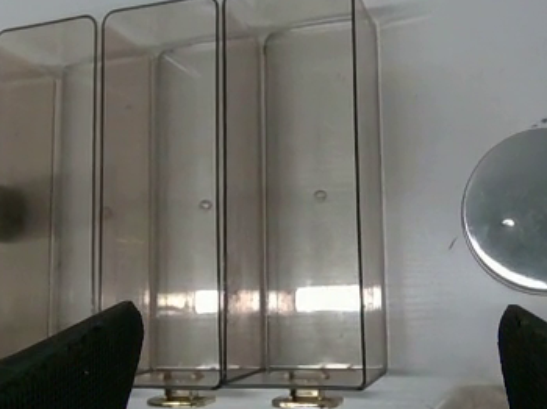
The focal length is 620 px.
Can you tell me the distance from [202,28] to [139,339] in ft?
1.018

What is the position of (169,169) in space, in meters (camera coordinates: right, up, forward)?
(-0.070, 0.023, 0.431)

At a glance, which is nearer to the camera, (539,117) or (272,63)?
(539,117)

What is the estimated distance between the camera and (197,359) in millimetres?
403

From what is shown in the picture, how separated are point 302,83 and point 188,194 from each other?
0.348 ft

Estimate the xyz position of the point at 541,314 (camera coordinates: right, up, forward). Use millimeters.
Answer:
(152, -62, 331)

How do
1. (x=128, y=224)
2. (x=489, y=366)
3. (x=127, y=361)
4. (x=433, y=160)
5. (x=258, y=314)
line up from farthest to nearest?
1. (x=128, y=224)
2. (x=258, y=314)
3. (x=433, y=160)
4. (x=489, y=366)
5. (x=127, y=361)

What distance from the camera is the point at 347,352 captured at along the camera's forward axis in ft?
1.208

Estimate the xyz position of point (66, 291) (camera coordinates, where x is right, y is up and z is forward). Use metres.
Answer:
(-0.145, -0.062, 0.447)

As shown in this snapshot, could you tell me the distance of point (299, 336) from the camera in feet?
1.247

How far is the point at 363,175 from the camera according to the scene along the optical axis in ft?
1.250

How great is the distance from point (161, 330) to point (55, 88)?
199 millimetres

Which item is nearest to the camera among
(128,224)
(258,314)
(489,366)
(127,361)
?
(127,361)

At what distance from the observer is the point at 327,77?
39.9 centimetres

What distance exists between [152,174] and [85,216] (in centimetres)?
6.0

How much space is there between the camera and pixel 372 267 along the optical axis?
1.213ft

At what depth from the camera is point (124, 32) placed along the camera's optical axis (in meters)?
0.423

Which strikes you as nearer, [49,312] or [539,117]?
[539,117]

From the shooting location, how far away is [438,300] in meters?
0.353

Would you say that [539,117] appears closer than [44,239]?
Yes

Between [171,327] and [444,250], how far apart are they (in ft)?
0.612

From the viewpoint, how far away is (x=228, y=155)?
1.367ft

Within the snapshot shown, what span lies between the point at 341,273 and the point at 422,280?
0.165 ft
